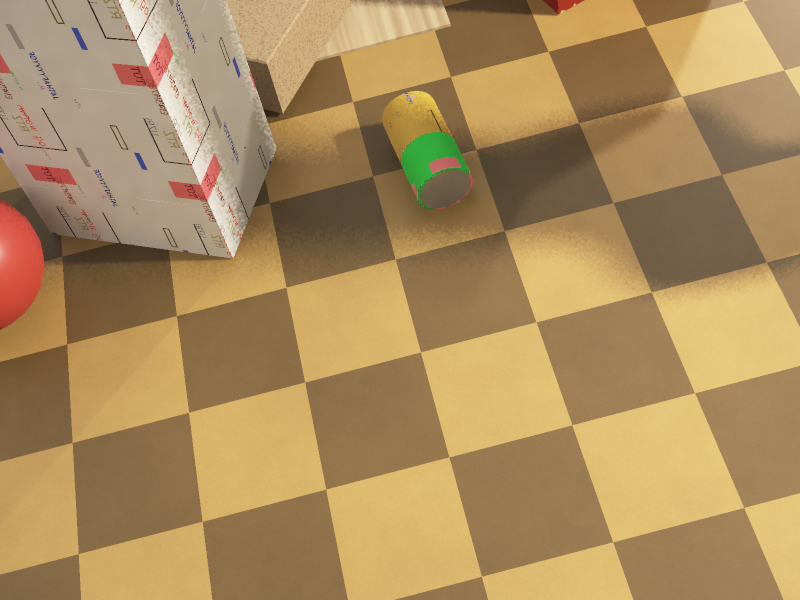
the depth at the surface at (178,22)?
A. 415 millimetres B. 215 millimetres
A
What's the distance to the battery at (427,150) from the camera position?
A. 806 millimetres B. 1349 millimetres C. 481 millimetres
C
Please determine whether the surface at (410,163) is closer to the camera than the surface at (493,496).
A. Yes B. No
B
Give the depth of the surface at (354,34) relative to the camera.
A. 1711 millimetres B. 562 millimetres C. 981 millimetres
B
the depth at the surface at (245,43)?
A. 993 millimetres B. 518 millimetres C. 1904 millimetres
B
